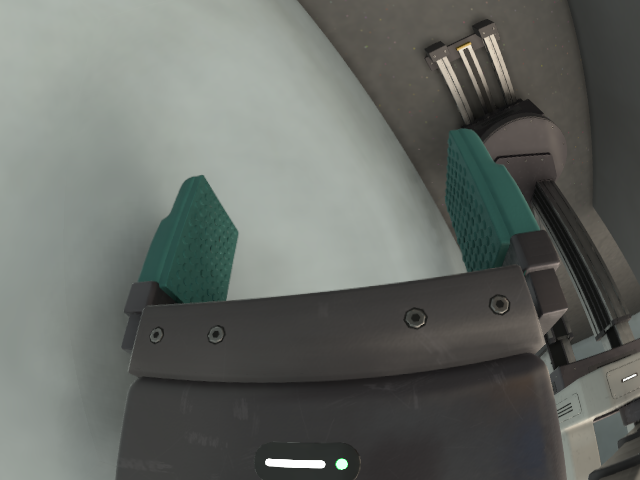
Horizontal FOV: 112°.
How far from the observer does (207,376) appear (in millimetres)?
63

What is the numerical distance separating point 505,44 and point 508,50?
28mm

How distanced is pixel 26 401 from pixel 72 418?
1.9 cm

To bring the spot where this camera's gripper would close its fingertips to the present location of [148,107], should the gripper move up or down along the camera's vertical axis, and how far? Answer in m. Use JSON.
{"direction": "up", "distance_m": 0.063}

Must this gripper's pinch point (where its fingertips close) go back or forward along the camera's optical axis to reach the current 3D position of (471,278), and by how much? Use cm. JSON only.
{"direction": "back", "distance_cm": 6.6}

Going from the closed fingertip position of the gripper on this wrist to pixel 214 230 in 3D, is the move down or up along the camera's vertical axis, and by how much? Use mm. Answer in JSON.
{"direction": "down", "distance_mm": 18}

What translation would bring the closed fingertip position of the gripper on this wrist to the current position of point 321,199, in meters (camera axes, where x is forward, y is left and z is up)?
(0.221, 0.002, 0.022)

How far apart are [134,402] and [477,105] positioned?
1372mm

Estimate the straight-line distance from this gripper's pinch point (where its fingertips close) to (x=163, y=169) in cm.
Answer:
10.7

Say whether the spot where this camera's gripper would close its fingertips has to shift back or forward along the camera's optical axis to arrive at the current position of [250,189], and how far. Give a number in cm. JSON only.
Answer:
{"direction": "forward", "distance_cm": 11.4}

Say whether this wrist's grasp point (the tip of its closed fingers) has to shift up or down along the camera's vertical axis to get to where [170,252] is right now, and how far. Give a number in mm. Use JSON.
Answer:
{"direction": "down", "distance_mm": 26}

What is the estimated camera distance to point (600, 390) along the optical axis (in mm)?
416

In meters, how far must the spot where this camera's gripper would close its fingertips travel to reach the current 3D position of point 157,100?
0.15

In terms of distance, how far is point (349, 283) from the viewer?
0.33 m

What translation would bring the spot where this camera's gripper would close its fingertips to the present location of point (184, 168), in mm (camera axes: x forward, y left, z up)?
(60, 89, 23)

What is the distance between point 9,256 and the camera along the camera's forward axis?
0.08 metres

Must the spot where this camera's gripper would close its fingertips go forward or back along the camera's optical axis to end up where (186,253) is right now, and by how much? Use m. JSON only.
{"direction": "back", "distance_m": 0.025}

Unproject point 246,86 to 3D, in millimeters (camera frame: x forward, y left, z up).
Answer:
(307, 76, 159)

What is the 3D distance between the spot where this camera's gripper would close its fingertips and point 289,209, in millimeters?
157

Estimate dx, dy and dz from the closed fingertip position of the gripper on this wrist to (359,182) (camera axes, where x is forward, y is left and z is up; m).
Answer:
(0.376, -0.058, 0.069)
